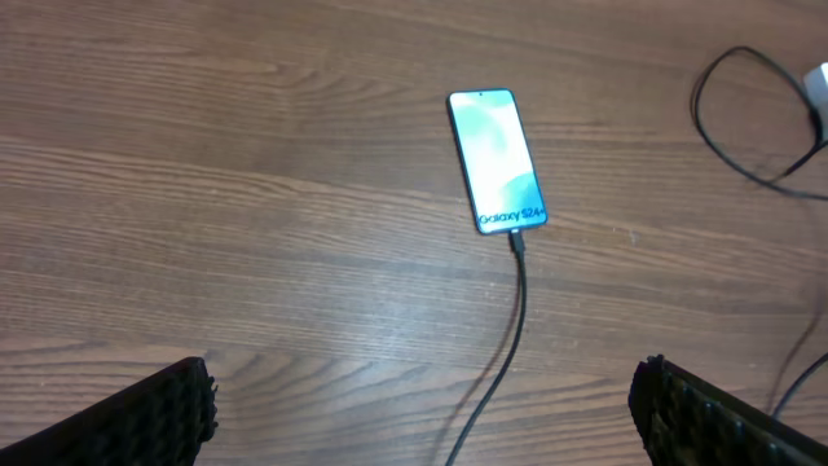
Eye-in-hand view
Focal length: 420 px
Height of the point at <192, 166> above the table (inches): 0
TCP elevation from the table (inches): 11
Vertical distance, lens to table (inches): 15
